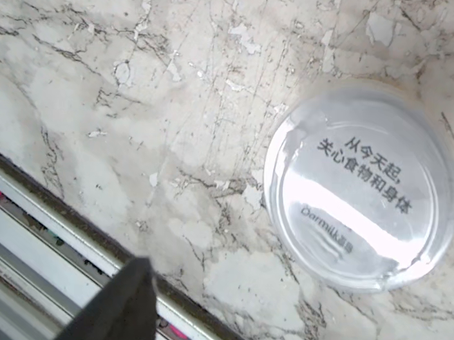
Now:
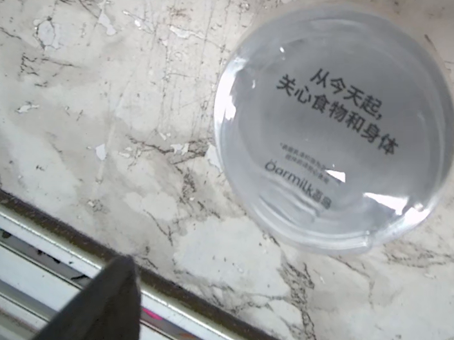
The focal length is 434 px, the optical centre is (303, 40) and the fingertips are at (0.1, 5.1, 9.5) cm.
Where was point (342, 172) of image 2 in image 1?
[363, 223]
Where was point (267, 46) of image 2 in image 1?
[314, 114]
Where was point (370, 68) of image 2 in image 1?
[393, 140]
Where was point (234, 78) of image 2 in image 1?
[285, 136]
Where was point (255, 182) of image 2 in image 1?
[293, 223]
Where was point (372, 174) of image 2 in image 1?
[388, 228]
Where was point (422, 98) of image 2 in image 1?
[431, 171]
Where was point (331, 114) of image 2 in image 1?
[359, 175]
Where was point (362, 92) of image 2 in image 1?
[385, 159]
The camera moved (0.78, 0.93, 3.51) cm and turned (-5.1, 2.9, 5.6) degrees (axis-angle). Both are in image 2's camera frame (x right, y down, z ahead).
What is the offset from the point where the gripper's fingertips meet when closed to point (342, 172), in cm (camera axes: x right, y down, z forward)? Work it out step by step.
Match in image 1: (363, 223)
Lens distortion: small
Without the rotation = (363, 223) rotated by (5.1, -2.9, -5.6) degrees = (354, 173)
Disparity in x = 354 − 342 = 12 px
Pixels from centre = 354 − 303 = 51 px
Depth = (focal length × move right − pixels from centre × move ahead) ÷ disparity = (434 × 0.78 − 51 × 3.51) ÷ 12 = (338.52 − 179.01) ÷ 12 = 159.51 ÷ 12 = 13.3 cm
Right of the camera ≈ 1.2 cm
Down from the camera ≈ 3.8 cm
From the fingertips = (right, down, depth) − fingertips = (1.2, 3.8, 13.3) − (0.1, 5.1, 9.5) = (1.1, -1.3, 3.8) cm
Between the fingers? no
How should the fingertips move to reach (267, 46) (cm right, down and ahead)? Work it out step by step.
Match in image 1: (314, 114)
Lens distortion: small
Without the rotation = (314, 114) rotated by (5.1, -2.9, -5.6) degrees = (297, 74)
Disparity in x = 297 − 267 = 30 px
Pixels from centre = 297 − 303 = -6 px
Depth = (focal length × move right − pixels from centre × move ahead) ÷ disparity = (434 × 0.78 − (-6) × 3.51) ÷ 30 = (338.52 − (-21.06)) ÷ 30 = 359.58 ÷ 30 = 12.0 cm
Right of the camera = (x − centre x) × depth ÷ focal length = (267 − 303) × 12.0 ÷ 434 = -1.0 cm
Down from the camera = (y − centre y) × depth ÷ focal length = (46 − 40) × 12.0 ÷ 434 = 0.2 cm
From the fingertips = (right, down, depth) − fingertips = (-1.0, 0.2, 12.0) − (0.1, 5.1, 9.5) = (-1.1, -4.9, 2.5) cm
Between the fingers? no
